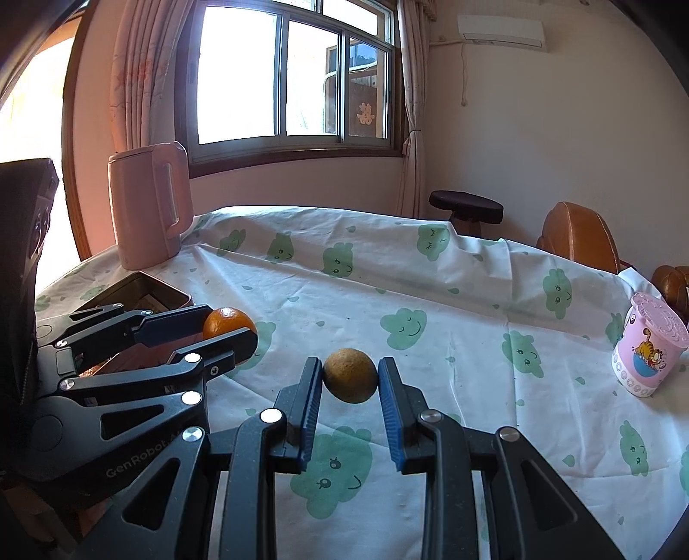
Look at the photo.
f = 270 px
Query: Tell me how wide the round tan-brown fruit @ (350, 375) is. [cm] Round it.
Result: 3 centimetres.
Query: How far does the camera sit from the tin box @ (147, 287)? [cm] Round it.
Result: 27 centimetres.
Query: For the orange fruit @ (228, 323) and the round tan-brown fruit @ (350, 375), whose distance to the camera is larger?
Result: The orange fruit.
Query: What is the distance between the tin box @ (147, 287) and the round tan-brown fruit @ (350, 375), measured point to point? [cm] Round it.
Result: 31 centimetres.
